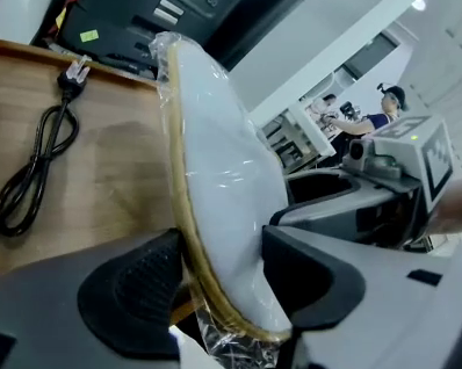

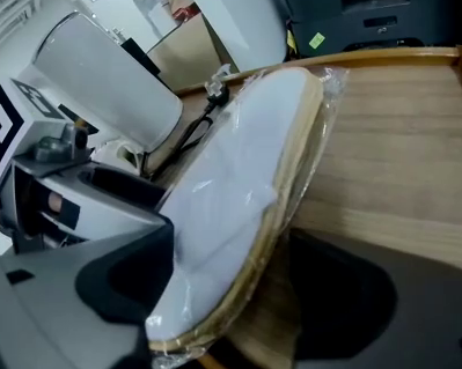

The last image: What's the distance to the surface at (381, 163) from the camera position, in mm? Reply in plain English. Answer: Approximately 98 millimetres.
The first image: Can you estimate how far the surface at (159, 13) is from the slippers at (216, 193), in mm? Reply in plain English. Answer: Roughly 685 millimetres.
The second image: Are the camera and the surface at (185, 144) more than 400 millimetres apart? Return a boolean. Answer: False
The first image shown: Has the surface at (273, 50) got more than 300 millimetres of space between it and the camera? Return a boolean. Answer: True
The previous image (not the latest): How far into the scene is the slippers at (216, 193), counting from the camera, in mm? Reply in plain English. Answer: Somewhere near 103 millimetres.
